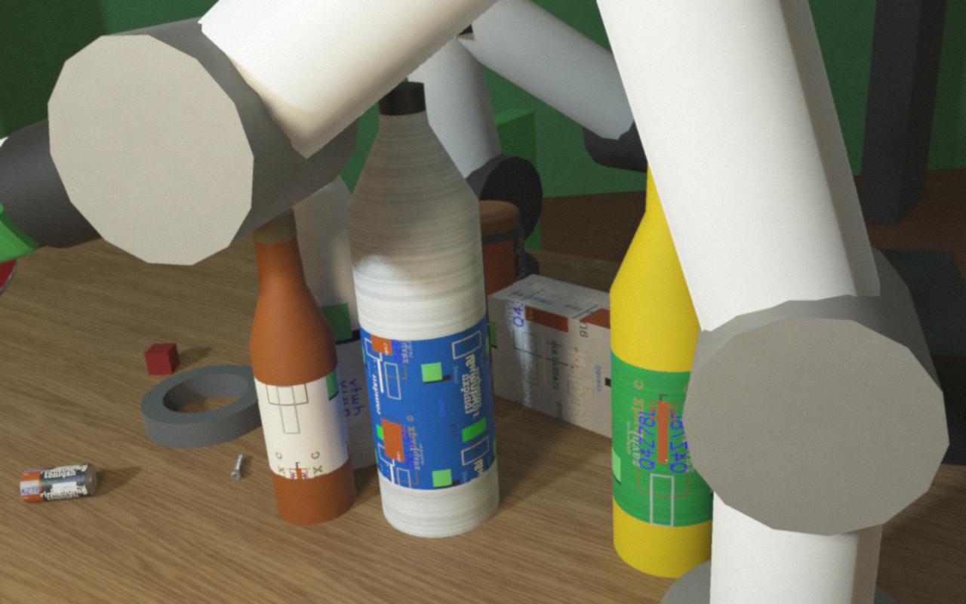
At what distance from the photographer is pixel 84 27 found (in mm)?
3347

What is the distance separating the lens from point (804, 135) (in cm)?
37.6

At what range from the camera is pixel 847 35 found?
3429mm

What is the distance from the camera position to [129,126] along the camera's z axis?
0.417 metres

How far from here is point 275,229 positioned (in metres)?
0.612

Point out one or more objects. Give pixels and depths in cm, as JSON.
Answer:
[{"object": "bolt", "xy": [237, 469], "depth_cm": 74.5}]

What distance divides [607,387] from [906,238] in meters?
2.518

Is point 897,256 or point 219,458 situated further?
point 897,256

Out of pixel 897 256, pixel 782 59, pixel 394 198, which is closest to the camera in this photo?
pixel 782 59

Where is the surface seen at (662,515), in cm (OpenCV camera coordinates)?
(11.4, 13.5, 58.5)

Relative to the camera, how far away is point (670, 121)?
1.262 ft

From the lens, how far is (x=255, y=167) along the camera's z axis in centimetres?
40.9

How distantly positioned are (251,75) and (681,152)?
192 millimetres

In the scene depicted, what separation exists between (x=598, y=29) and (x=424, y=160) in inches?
118.16

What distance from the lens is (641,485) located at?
0.584 metres

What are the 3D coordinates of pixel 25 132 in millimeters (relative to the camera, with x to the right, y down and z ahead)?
(-246, -91, 496)

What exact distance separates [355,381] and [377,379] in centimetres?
10.1

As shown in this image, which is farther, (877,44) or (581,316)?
(877,44)
